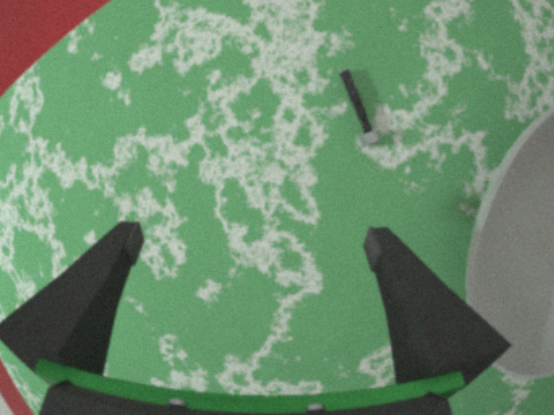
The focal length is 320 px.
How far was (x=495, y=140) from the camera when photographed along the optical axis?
18.2 cm

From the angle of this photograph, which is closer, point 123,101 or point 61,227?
point 123,101

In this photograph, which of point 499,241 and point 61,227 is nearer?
point 499,241

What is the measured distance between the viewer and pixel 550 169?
0.170 m

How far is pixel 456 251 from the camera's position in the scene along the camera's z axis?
0.202m

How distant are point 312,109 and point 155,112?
0.399 ft

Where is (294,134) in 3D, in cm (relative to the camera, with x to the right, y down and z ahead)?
(1.2, -4.9, 21.1)

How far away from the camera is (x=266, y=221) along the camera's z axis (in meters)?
0.227

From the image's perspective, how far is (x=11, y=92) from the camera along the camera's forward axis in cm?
26.8

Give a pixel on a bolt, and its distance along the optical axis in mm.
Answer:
(360, 112), 190 mm

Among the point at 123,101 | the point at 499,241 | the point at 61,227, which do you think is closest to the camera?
the point at 499,241

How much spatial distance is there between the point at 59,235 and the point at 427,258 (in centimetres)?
33.9

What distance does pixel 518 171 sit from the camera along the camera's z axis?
172mm

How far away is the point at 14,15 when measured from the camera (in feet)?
4.304

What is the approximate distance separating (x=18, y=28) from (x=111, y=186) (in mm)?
2133

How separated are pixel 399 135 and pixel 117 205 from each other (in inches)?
9.10

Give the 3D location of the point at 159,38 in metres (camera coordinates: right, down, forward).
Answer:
(-0.093, -0.133, 0.216)

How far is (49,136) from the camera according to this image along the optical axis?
0.261m
